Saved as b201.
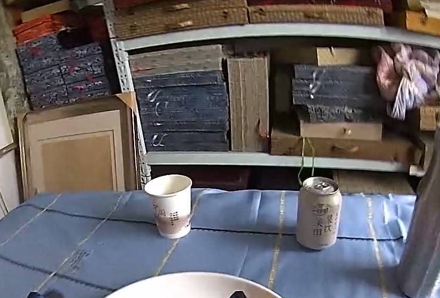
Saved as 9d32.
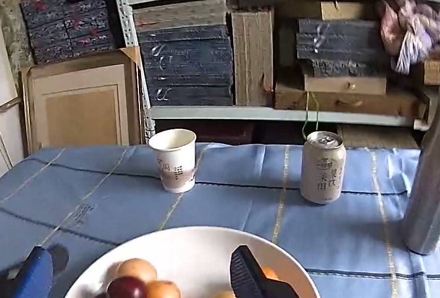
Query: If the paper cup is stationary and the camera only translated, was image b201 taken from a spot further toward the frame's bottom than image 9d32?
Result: no
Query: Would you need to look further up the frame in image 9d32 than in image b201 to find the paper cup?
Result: yes
